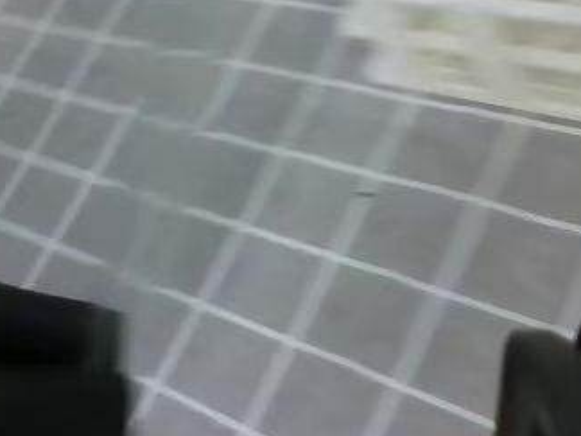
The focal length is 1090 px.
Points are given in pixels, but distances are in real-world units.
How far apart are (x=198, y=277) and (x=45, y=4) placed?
224 millimetres

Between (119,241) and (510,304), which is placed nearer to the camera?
(510,304)

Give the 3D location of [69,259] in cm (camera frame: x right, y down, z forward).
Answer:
(-10.2, 1.9, 49.6)

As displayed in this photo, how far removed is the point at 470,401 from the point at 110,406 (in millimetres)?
163

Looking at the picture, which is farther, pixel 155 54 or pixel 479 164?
pixel 155 54

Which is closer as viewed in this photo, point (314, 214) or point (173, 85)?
point (314, 214)

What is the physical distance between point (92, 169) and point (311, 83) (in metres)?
0.115

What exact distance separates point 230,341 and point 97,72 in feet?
0.604

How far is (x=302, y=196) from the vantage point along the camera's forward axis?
0.460m

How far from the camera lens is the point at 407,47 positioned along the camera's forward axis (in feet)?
1.431

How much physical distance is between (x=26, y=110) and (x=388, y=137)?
0.208m

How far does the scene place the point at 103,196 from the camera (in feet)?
1.663

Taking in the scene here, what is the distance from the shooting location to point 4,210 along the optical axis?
530mm

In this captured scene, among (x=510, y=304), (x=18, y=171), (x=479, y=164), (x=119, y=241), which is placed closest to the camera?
(x=510, y=304)

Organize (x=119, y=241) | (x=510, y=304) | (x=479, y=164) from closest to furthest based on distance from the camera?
1. (x=510, y=304)
2. (x=479, y=164)
3. (x=119, y=241)

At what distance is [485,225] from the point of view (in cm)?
41.9

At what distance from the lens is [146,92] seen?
0.530 metres

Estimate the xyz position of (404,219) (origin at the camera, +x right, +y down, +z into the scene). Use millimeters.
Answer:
(44, 1, 434)

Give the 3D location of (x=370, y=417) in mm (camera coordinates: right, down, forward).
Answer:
(28, 71, 399)

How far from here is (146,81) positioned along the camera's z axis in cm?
53.4

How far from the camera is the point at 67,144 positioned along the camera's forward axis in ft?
1.756

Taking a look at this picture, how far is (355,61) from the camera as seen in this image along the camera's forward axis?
484mm

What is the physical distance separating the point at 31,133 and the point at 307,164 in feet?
0.539
